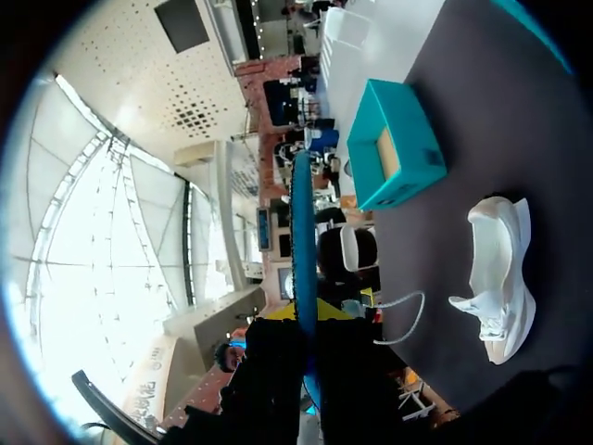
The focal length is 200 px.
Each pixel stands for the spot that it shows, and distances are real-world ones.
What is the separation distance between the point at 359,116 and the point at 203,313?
22.617 ft

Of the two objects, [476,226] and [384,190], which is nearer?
[476,226]

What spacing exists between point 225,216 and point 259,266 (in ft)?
7.918

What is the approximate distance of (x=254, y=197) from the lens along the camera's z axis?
24.272ft

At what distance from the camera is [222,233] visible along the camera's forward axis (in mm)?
6973

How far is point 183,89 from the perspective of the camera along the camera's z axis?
14.424 ft

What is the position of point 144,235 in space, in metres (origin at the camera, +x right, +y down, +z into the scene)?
(-5.237, 0.255, 4.487)

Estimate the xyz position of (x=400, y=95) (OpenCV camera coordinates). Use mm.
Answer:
(242, -353, 394)

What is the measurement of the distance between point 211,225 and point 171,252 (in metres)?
1.950

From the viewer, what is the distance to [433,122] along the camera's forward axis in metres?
0.374

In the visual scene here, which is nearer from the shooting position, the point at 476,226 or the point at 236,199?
the point at 476,226

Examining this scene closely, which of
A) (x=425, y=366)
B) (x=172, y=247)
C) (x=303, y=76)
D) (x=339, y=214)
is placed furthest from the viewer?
(x=172, y=247)

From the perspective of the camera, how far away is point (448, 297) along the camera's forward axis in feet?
1.274

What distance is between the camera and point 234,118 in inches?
223.31

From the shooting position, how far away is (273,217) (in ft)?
24.061

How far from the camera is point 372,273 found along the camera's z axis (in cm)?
216.6

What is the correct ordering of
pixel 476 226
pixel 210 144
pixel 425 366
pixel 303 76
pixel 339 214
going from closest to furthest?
pixel 476 226
pixel 425 366
pixel 339 214
pixel 303 76
pixel 210 144

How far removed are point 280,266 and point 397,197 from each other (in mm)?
7138

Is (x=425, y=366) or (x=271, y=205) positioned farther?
(x=271, y=205)

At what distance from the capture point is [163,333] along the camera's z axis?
12.787 ft

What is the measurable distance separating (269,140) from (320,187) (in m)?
2.810

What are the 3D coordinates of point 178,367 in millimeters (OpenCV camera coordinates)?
(-3231, 3418, 3004)

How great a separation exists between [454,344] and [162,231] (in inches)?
299.59
